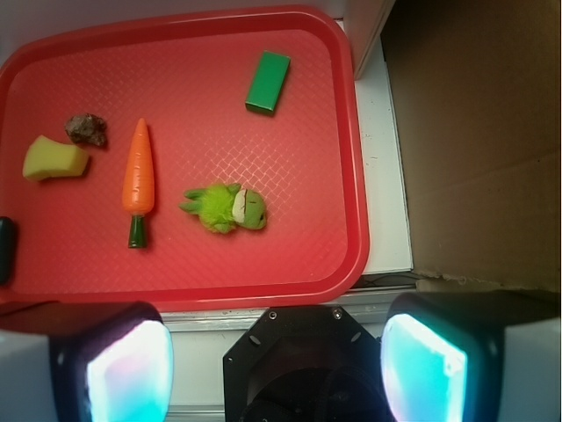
Q: Depth reading at point (223, 18)?
A: It's about 27.2 centimetres away.
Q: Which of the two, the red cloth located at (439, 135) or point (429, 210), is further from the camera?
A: No red cloth in view, so I can't say.
Q: Where in the image can you see the tray?
A: (290, 238)
